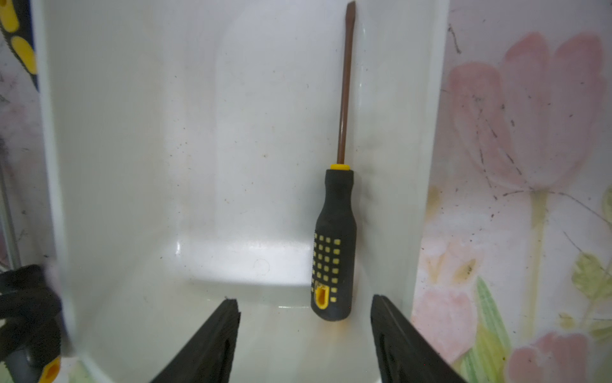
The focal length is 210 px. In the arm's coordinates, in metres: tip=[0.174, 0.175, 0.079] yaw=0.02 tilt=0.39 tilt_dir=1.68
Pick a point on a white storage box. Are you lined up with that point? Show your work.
White storage box: at (99, 166)
Going straight down, the gripper lands at: (307, 251)
Gap right in the picture ≈ -0.102 m
Gap up in the picture ≈ 0.059 m
Picture right, in the arm's axes = (cos(yaw), sin(yaw)) = (cos(0.02), sin(0.02)) = (1.000, 0.020)
Picture up, in the arm's axes = (-sin(yaw), cos(yaw)) = (-0.020, 1.000)
Move = gap right · picture right + gap up · picture up = -0.102 · (1.000, 0.020) + 0.059 · (-0.020, 1.000) = (-0.103, 0.057) m
Goal = tip + move = (0.174, 0.175) + (-0.103, 0.057) = (0.071, 0.232) m
Length of the move = √((-0.103)² + 0.057²) = 0.118 m
Lined up (within 0.02 m)? 0.118 ≥ 0.02, so no
